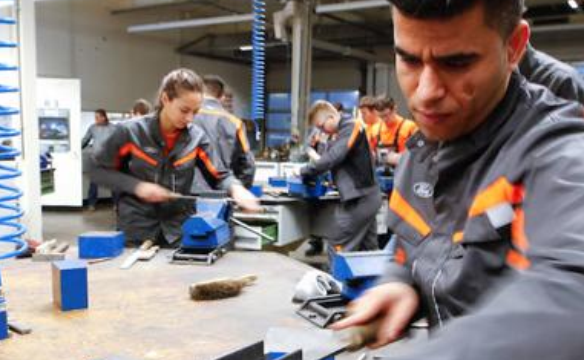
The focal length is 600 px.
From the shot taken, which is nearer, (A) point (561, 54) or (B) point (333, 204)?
(B) point (333, 204)

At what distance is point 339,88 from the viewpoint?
1420 centimetres

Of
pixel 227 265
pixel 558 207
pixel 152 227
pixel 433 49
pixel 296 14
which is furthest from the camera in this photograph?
pixel 296 14

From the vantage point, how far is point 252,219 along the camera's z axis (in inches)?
175

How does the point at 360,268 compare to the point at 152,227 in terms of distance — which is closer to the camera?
the point at 360,268

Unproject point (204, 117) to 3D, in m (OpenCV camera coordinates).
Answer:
(-0.49, -0.35, 3.37)

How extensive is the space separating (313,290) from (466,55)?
44.9 inches

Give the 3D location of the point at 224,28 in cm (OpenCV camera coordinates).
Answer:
(-135, -298, 1194)

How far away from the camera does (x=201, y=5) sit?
1054cm

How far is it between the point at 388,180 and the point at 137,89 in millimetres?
7244

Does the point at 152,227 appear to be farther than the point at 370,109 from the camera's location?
No

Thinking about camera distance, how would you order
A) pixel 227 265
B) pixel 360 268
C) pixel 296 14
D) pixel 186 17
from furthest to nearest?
pixel 186 17 > pixel 296 14 > pixel 227 265 > pixel 360 268

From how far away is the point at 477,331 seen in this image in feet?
1.56

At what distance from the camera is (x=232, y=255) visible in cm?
243

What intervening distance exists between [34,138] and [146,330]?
2.89 meters

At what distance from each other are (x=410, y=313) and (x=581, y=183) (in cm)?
35

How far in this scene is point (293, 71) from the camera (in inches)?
304

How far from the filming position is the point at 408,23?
0.69 m

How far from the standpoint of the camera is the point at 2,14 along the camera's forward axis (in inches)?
206

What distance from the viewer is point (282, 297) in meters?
1.82

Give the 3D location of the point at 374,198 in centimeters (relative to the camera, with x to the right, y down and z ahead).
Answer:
(62, 14, 454)

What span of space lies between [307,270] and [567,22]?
9527 mm

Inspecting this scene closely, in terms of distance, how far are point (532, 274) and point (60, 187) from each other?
28.9ft
